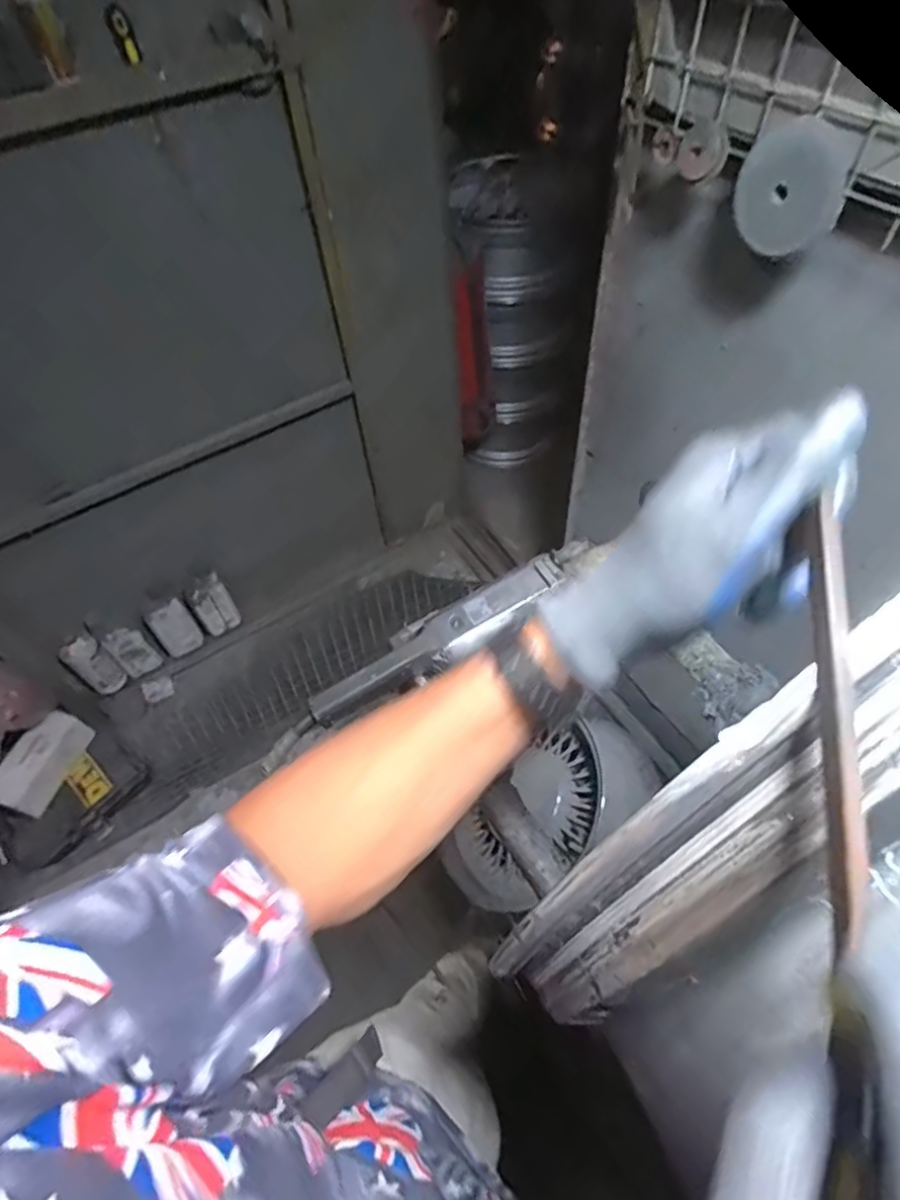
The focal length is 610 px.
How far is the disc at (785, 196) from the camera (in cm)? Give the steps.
Endpoints: (793, 116), (792, 256)
True span ≈ 13.2 cm
Span in the image = √((793 - 792)² + (256 - 116)²) = 140 px
Depth = focal length · true span / span in the image = 610 · 13.2 / 140 = 57.5 cm
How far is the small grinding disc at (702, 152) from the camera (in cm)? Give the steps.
Endpoints: (703, 119), (703, 182)
True span ≈ 6.6 cm
Span in the image = 182 - 119 = 63 px
Depth = focal length · true span / span in the image = 610 · 6.6 / 63 = 63.9 cm
